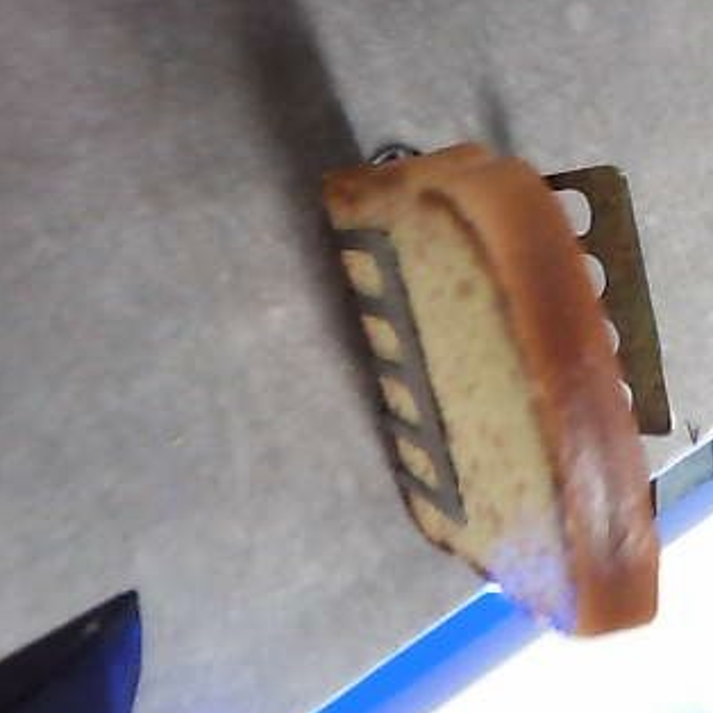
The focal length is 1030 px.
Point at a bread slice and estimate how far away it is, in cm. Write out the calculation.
Position in the image: (509, 421)
Edges: (438, 154), (564, 628)
Size in the image = sqrt((564 - 438)^2 + (628 - 154)^2) = 490 px
Actual size: about 10.6 cm
Depth = focal length * actual size / size in the image = 1030 * 10.6 / 490 = 22.3 cm
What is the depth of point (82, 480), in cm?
28.1
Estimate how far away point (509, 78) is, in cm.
33.6
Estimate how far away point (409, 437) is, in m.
0.297
